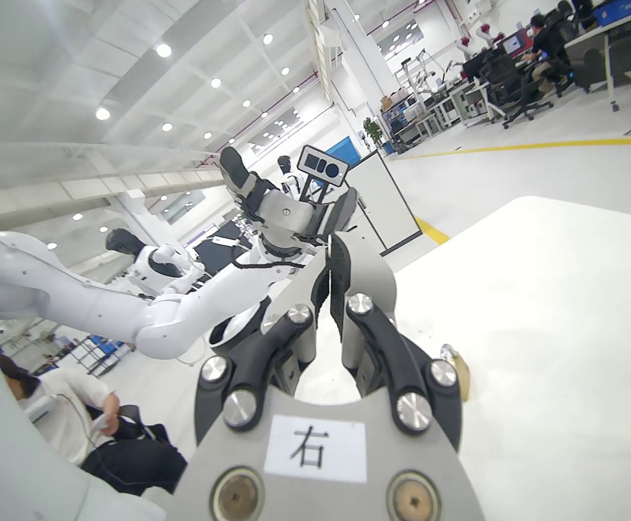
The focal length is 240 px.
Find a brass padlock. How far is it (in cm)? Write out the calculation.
Pixel: (459, 360)
Edges: (445, 344), (469, 392)
Apparent size = √((469 − 445)² + (392 − 344)²) = 54 px
Actual size ≈ 6.3 cm
Depth = focal length × actual size / apparent size = 240 × 6.3 / 54 = 28.0 cm
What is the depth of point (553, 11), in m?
2.644
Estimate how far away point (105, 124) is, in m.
3.437
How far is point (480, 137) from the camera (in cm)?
375.6
